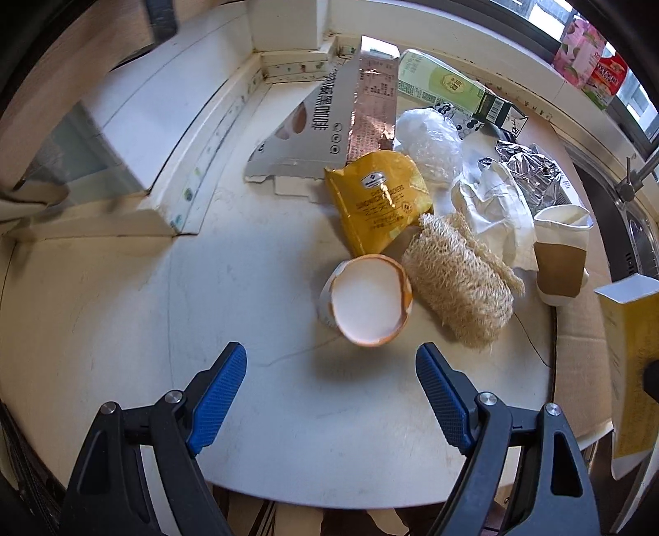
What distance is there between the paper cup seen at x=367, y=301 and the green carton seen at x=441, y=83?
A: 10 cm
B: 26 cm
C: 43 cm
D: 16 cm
B
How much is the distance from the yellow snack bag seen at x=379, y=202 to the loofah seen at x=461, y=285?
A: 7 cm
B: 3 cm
A
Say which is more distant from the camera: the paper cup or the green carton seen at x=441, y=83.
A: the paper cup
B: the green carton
B
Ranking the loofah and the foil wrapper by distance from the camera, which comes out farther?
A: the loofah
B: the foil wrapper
B
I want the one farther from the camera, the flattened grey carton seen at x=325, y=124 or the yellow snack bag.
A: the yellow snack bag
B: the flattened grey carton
B
